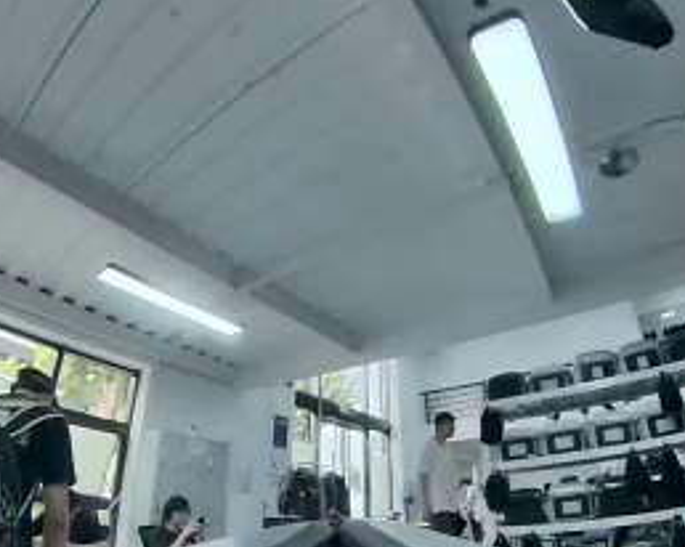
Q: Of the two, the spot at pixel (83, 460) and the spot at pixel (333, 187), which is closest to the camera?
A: spot at pixel (333, 187)
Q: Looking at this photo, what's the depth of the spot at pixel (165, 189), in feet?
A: 7.8
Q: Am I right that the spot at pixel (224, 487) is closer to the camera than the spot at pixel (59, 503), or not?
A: no
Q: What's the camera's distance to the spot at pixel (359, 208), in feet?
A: 8.4
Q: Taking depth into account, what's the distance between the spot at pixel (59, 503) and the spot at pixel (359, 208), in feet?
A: 7.2
